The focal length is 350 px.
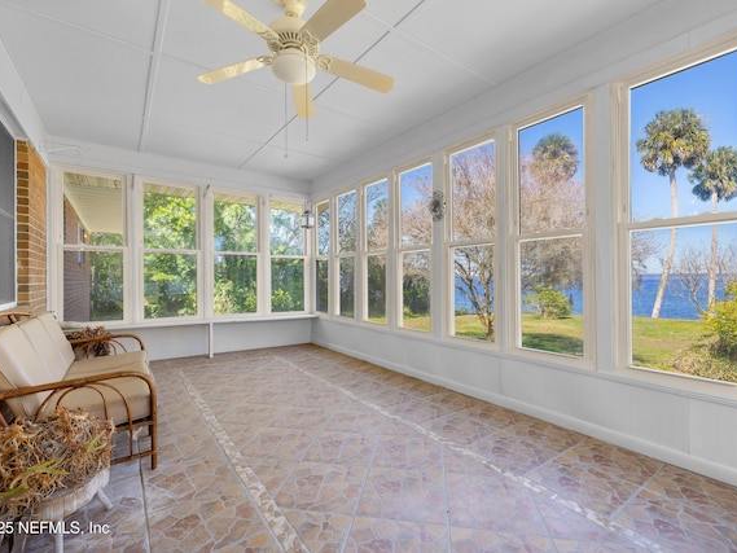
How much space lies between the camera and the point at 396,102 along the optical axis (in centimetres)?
372

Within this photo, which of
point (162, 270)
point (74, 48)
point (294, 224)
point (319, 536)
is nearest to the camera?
point (319, 536)

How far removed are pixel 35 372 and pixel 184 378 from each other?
2.34 metres

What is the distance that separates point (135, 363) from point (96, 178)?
346 centimetres

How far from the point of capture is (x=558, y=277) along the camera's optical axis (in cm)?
306

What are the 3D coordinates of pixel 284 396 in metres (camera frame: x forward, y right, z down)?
(3.75, -0.88, 1.27)

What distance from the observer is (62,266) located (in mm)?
4737

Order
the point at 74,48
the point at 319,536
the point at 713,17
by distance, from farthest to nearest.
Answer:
the point at 74,48
the point at 713,17
the point at 319,536

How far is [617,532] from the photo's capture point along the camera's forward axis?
1.71 meters

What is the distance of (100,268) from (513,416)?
5.58m

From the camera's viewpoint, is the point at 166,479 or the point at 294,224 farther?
the point at 294,224

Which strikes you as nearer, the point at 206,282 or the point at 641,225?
the point at 641,225

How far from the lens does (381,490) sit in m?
2.11

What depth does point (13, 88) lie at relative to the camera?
123 inches

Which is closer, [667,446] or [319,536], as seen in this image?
[319,536]

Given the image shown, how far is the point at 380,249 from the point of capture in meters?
5.12

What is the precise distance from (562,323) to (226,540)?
286 cm

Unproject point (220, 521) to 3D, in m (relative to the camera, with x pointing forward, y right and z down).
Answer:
(1.88, -0.77, 1.29)

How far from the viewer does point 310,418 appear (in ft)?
10.4

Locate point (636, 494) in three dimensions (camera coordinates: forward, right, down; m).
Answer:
(2.01, 1.58, 1.28)

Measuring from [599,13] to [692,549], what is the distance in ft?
10.6

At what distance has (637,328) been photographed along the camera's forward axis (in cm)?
256

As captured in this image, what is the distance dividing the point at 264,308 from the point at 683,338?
18.3ft
